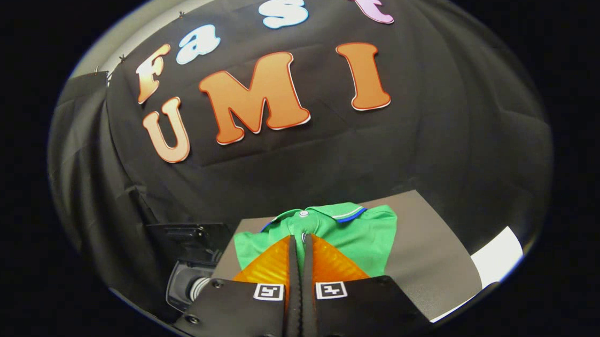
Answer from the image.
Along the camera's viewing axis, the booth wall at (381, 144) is 58.9 cm out.
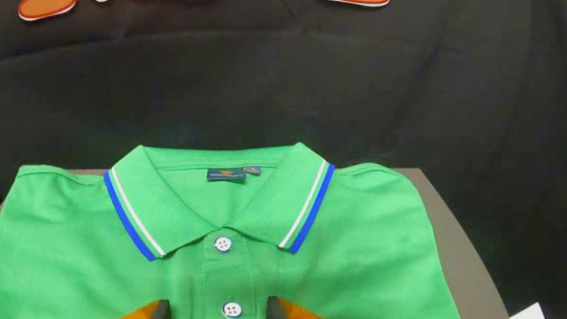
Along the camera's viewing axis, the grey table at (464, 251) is 20.5 cm out.
